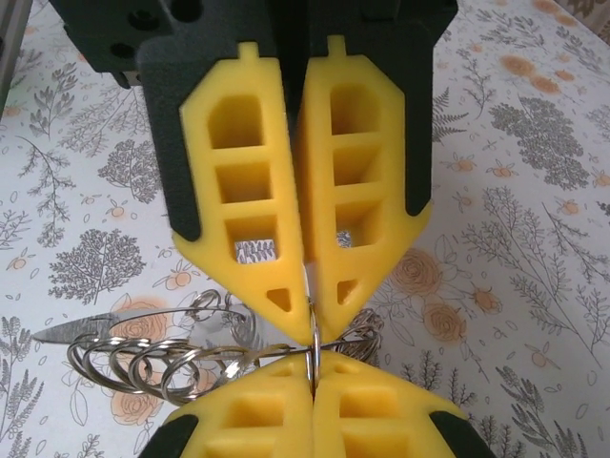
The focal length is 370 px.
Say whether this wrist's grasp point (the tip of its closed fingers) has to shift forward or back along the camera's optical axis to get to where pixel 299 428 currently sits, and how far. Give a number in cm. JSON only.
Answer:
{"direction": "back", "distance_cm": 3.5}

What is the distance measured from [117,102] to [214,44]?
0.340 metres

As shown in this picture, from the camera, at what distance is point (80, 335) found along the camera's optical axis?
0.748ft

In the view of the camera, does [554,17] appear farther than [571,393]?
Yes

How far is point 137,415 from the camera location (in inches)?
8.28

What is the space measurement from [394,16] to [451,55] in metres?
0.430

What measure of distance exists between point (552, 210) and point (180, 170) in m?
0.339

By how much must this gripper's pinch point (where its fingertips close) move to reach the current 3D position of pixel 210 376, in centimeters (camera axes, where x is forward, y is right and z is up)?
(13.2, -6.1, -5.4)

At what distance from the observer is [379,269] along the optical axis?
0.084 m

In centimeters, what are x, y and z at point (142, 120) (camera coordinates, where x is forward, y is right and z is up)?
(34.3, -15.3, 10.0)

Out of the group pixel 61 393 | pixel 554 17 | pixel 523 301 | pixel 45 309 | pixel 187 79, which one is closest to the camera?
pixel 187 79

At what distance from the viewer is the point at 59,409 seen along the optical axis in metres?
0.209

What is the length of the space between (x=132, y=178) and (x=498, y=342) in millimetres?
302

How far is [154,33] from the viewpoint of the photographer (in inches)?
3.35

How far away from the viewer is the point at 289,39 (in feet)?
0.292

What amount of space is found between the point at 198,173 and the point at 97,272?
0.226 meters

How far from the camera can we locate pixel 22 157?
31.0cm

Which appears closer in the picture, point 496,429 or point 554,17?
point 496,429

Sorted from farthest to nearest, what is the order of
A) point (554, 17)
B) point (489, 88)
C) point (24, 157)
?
point (554, 17), point (489, 88), point (24, 157)

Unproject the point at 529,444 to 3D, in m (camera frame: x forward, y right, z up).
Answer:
(0.216, 0.130, -0.126)

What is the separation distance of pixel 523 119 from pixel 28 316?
462mm

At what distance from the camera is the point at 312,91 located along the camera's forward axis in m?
0.075

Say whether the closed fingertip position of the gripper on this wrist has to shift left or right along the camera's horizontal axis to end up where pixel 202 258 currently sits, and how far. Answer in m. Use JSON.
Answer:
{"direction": "left", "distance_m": 0.023}

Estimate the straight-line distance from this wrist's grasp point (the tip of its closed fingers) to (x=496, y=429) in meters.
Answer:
0.187

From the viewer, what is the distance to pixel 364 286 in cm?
8.4

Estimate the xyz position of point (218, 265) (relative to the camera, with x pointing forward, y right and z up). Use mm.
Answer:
(77, -18, -8)

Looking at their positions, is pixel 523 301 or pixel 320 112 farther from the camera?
pixel 523 301
